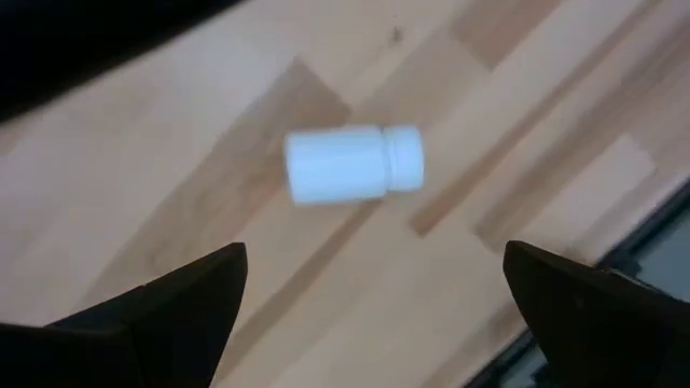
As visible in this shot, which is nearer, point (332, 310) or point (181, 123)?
point (181, 123)

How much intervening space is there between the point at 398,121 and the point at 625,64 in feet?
0.478

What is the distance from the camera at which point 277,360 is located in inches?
9.49

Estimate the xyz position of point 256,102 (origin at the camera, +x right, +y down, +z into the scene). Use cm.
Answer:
(-5.6, -5.8, 21.3)

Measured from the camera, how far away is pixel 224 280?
0.298 ft

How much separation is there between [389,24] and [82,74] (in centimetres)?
18.7

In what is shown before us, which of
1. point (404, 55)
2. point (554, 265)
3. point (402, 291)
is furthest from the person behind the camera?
point (402, 291)

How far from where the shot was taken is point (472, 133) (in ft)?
0.717

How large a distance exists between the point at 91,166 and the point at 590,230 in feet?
1.068

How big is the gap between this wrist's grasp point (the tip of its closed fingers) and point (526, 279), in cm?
4.2

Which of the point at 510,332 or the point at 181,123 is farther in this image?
the point at 510,332

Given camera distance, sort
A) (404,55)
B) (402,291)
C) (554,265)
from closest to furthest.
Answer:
(554,265) → (404,55) → (402,291)

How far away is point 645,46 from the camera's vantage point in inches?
8.38

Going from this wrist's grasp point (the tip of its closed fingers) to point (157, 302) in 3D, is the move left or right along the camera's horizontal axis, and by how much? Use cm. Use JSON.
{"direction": "left", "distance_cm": 4.7}

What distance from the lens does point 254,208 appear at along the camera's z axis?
22.3 cm

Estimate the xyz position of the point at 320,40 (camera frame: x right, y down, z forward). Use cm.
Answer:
(-1.6, -9.4, 20.8)

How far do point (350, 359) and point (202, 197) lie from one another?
5.85 inches

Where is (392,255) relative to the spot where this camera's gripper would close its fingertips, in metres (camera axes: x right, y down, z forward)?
(0.020, 0.019, 0.121)

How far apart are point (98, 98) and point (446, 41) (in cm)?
21.4

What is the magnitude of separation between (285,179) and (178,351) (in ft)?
0.509

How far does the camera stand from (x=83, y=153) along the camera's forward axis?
215 millimetres

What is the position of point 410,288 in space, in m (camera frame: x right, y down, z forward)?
(0.042, 0.061, 0.234)

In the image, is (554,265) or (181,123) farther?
(181,123)

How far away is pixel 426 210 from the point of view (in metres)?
0.226

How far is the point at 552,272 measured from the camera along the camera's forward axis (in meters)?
0.085

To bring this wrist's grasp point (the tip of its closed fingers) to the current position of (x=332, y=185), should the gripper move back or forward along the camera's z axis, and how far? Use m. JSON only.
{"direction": "forward", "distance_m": 0.075}

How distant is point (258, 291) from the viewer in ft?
0.763
